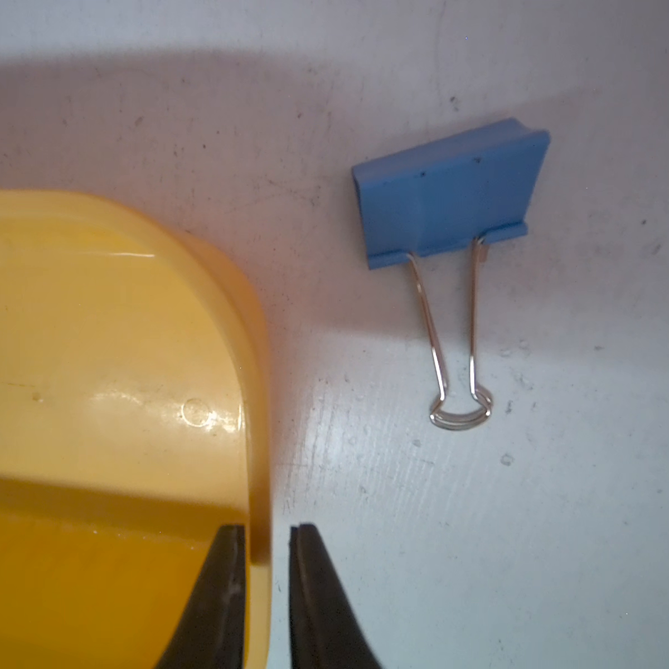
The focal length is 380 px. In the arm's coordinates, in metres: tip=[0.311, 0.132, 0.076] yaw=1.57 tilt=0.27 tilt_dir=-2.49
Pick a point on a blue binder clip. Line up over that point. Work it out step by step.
Blue binder clip: at (443, 196)
Going straight down, the gripper lands at: (307, 421)
Error right in the picture: about 0.040 m
Error up in the picture: about 0.083 m
Picture right, in the arm's axes = (cos(yaw), sin(yaw)) = (cos(1.57), sin(1.57)) = (0.001, 1.000)
Picture up, in the arm's axes = (-sin(yaw), cos(yaw)) = (-1.000, 0.001)
Move = error right * picture right + error up * picture up = 0.040 * (0.001, 1.000) + 0.083 * (-1.000, 0.001) = (-0.083, 0.040) m
Target = tip + move = (0.311, 0.132) + (-0.083, 0.040) = (0.228, 0.172) m
Distance to move = sqrt((-0.083)^2 + 0.040^2) = 0.092 m
Lined up before the move (within 0.02 m)? 0.092 >= 0.02, so no
